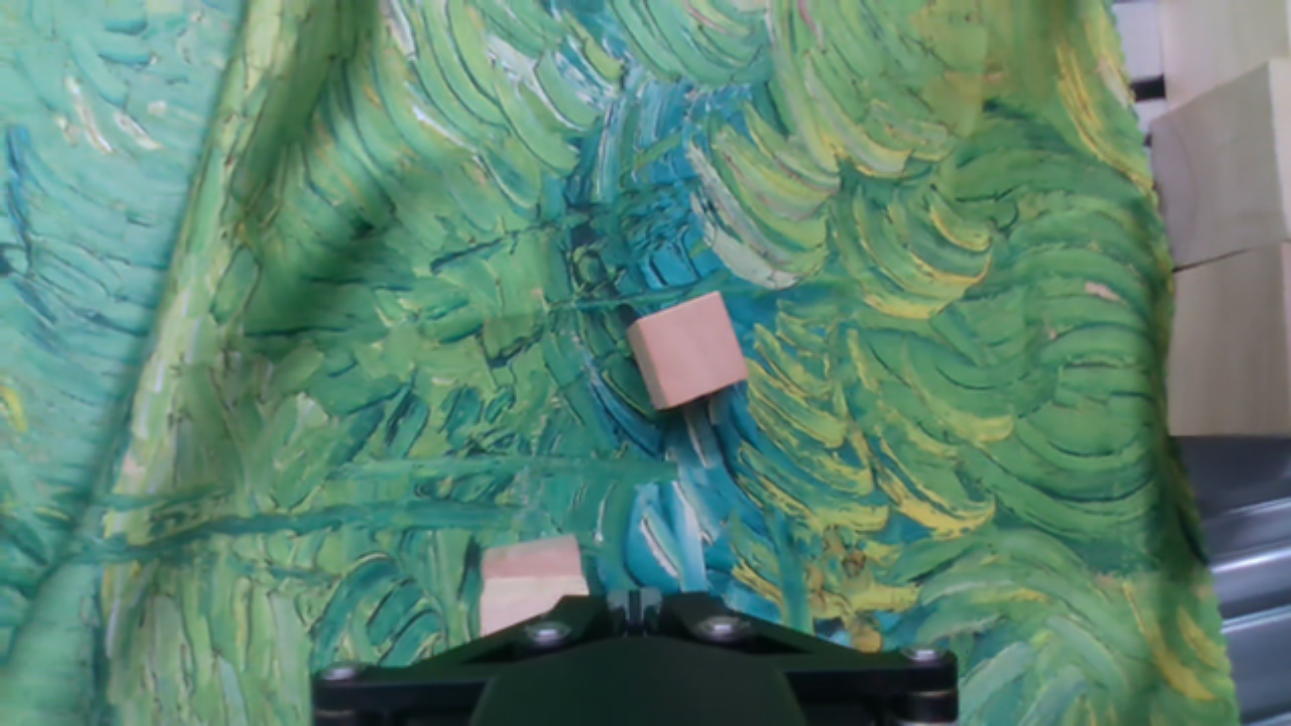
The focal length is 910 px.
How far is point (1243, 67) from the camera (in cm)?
31.5
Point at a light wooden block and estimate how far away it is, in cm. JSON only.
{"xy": [1231, 361], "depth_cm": 31.3}
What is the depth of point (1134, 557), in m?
0.335
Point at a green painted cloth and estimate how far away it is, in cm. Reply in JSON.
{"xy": [360, 204], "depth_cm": 30.9}
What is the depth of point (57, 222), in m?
0.300
